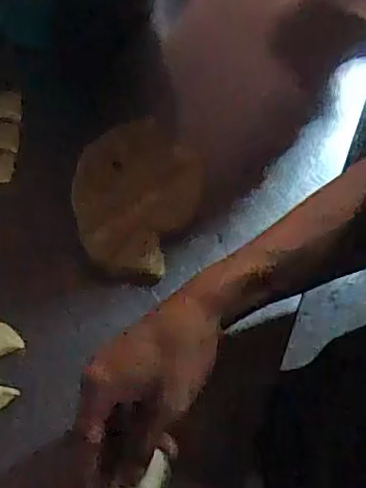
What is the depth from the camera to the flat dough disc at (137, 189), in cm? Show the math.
Opposite edges: (141, 118), (142, 278)
Real size parallel to the image plane: about 15.2 cm
Apparent size = sqrt((142 - 141)^2 + (278 - 118)^2) = 160 px
Focal length: about 590 px
Depth = focal length * real size / apparent size = 590 * 15.2 / 160 = 56.0 cm
